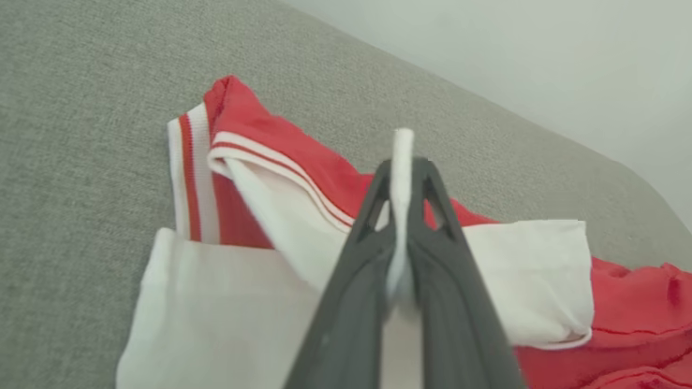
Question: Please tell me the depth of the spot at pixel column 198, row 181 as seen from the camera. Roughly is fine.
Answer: roughly 17cm

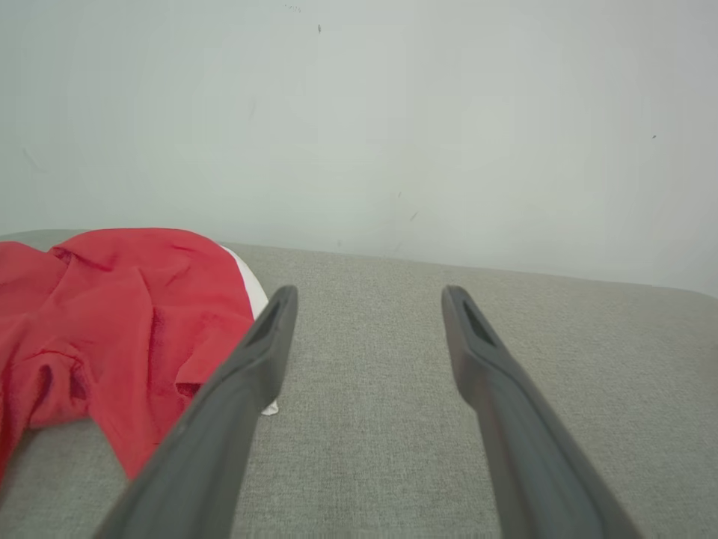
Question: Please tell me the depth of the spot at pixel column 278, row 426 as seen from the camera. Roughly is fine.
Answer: roughly 23cm

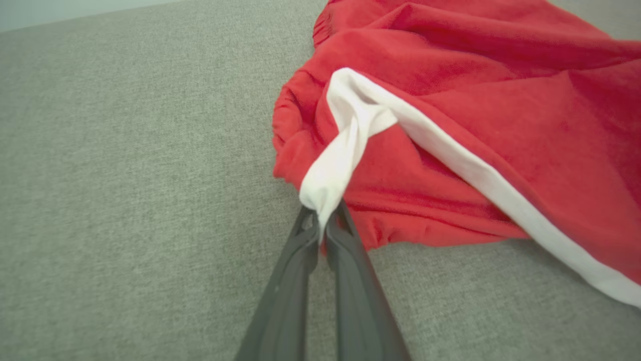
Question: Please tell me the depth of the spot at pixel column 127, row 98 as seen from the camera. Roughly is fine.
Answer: roughly 14cm

